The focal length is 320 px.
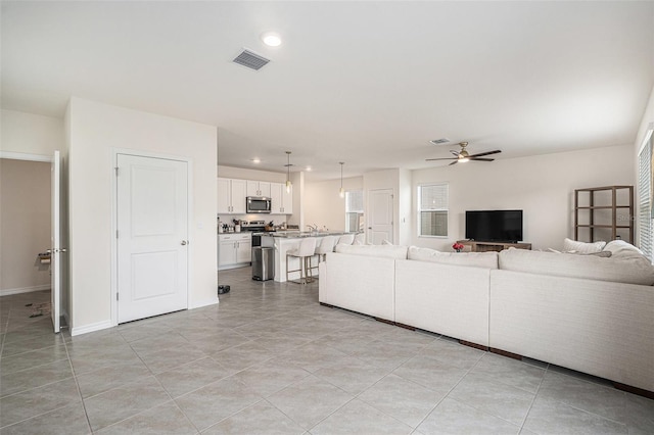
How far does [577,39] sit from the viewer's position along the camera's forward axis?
2.33 metres

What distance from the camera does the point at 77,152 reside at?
3.49 m

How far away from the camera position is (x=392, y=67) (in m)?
2.78

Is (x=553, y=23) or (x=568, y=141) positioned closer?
(x=553, y=23)

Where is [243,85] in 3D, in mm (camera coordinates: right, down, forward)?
(-825, -1311, 3137)

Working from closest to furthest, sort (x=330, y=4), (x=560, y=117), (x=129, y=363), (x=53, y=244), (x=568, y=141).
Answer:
(x=330, y=4), (x=129, y=363), (x=53, y=244), (x=560, y=117), (x=568, y=141)

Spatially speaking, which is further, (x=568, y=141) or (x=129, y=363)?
(x=568, y=141)

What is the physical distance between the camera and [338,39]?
7.60ft

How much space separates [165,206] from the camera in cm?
415

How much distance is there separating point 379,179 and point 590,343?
6.80 meters

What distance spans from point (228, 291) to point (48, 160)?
301 centimetres

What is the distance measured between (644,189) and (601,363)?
336cm

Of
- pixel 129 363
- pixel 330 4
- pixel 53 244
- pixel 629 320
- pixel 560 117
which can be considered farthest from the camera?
pixel 560 117

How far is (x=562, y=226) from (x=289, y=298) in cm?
573

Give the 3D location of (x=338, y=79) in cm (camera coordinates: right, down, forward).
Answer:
(11, -131, 301)

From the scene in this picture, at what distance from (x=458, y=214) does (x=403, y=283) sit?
5177 mm

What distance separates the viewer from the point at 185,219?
4332 mm

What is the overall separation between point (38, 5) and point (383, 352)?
3.63m

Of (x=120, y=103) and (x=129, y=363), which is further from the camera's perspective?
(x=120, y=103)

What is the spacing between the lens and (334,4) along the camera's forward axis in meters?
1.92

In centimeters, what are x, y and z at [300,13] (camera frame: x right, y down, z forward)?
(-17, -130, 201)

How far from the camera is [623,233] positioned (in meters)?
5.75

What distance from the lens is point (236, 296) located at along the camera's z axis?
16.6 feet
